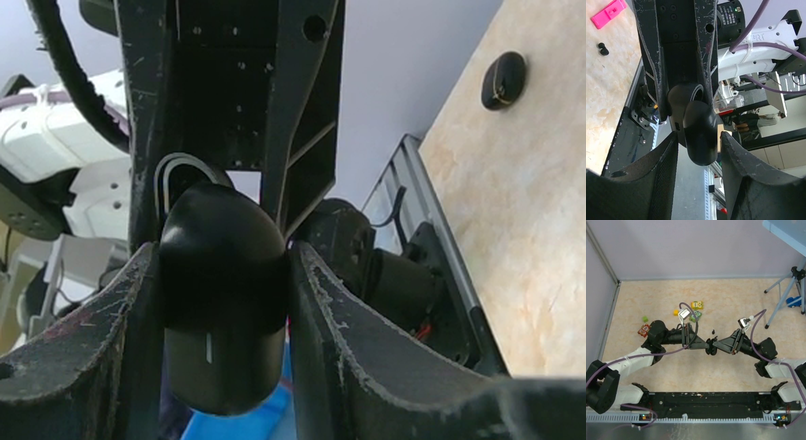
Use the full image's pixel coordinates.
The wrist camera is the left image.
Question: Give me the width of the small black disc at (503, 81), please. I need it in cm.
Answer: I'd estimate 3.9 centimetres.

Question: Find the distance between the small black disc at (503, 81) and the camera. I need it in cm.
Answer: Its depth is about 52.9 centimetres.

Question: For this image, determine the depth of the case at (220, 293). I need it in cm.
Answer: 12.9 centimetres from the camera.

